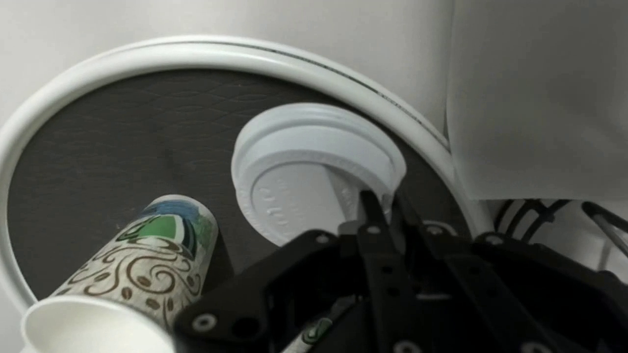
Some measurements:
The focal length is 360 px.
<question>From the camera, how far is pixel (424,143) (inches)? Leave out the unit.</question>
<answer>9.1</answer>
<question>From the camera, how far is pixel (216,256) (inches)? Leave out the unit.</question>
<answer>12.2</answer>
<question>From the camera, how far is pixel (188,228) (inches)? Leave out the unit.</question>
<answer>9.8</answer>
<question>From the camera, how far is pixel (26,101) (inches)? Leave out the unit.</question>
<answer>10.3</answer>
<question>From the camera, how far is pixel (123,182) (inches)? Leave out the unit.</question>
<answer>11.2</answer>
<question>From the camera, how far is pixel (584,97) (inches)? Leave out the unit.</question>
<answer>9.0</answer>
